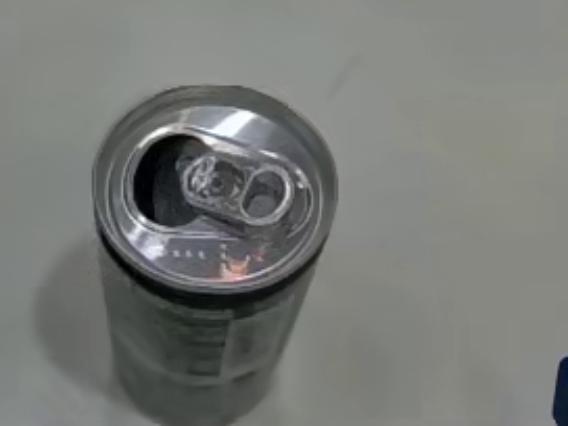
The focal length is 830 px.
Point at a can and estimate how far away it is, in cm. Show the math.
Position in the image: (211, 232)
Endpoints: (101, 257), (318, 257)
Size in the image = 318 - 101 = 217 px
Physical size ≈ 4.6 cm
Depth = focal length * physical size / size in the image = 830 * 4.6 / 217 = 17.6 cm
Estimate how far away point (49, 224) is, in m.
0.28
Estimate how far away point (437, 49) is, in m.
0.34
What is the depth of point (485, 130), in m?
0.32
